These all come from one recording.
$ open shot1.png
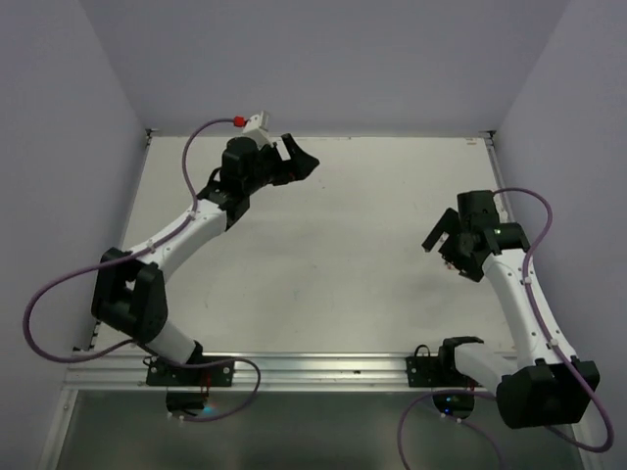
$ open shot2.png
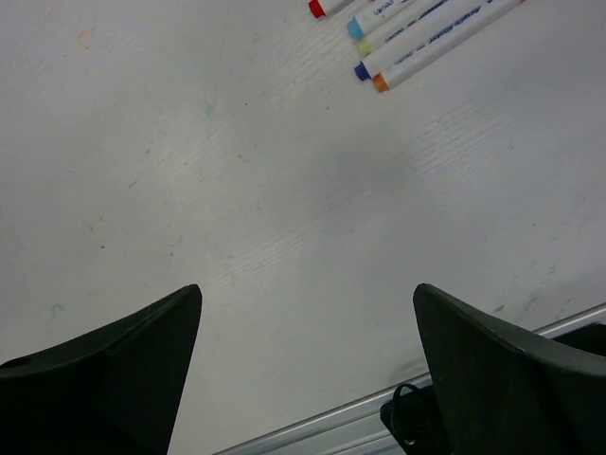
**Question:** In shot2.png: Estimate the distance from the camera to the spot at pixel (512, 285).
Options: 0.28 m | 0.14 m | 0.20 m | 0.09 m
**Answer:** 0.28 m

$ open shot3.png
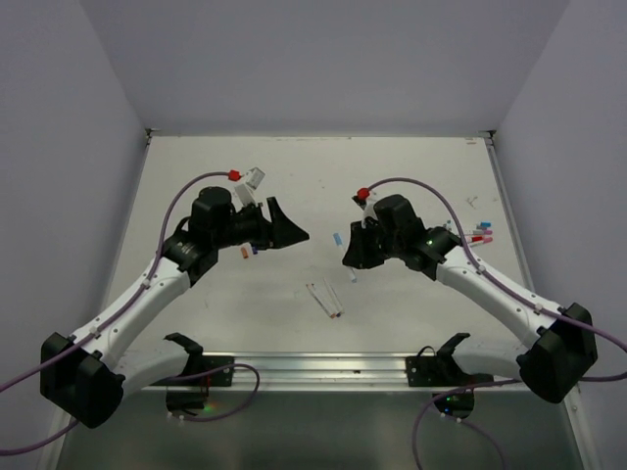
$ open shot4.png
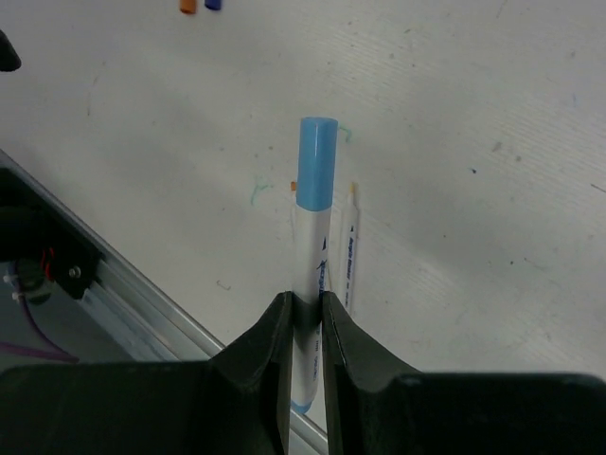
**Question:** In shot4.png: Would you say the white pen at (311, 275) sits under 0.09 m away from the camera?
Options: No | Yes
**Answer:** No

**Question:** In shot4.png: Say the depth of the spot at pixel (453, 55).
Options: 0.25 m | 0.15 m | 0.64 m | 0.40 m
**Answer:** 0.25 m

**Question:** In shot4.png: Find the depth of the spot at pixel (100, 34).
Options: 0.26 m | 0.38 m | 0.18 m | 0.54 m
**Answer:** 0.38 m

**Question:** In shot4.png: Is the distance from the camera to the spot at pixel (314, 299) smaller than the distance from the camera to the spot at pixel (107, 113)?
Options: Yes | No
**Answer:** Yes

